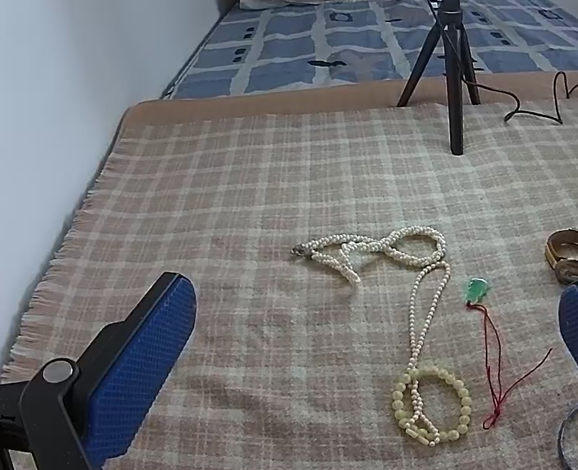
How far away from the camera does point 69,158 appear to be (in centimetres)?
51.8

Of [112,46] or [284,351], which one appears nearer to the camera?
[284,351]

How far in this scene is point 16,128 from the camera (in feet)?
1.34

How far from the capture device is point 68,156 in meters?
0.52

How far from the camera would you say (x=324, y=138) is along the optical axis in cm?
56.2

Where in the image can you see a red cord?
(476, 291)

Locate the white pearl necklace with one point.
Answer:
[372, 247]

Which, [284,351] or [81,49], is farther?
[81,49]

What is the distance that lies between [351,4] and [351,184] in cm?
82.2

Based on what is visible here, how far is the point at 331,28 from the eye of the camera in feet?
3.07

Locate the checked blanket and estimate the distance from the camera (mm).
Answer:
(243, 204), 486 mm

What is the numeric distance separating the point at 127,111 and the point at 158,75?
0.16 meters

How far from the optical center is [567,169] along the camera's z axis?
17.56 inches

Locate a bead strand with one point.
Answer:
(426,318)

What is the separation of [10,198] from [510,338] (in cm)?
49.3

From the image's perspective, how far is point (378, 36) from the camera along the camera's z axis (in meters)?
0.86

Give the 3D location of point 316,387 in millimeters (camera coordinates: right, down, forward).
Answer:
(17, 116, 320)

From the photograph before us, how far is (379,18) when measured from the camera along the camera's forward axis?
0.96 m

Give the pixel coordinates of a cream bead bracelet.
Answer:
[433, 401]

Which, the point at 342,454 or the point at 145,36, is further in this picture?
the point at 145,36

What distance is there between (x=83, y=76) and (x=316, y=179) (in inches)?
13.87

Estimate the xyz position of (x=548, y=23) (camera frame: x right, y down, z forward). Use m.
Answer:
(0.651, -0.527, 0.883)
